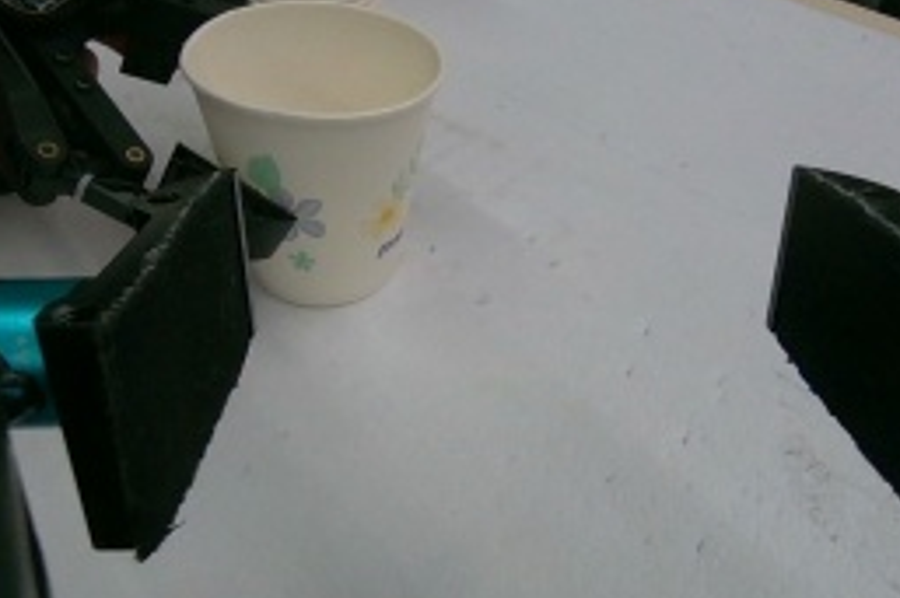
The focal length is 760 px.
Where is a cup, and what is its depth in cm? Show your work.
Location: (313, 75)
Edge pixels: (311, 1), (311, 302)
Size in the image = 302 − 1 = 301 px
True size ≈ 10.0 cm
Depth = focal length × true size ÷ size in the image = 760 × 10.0 ÷ 301 = 25.2 cm
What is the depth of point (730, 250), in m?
0.284
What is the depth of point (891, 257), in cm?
8.9
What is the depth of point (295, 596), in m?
0.188
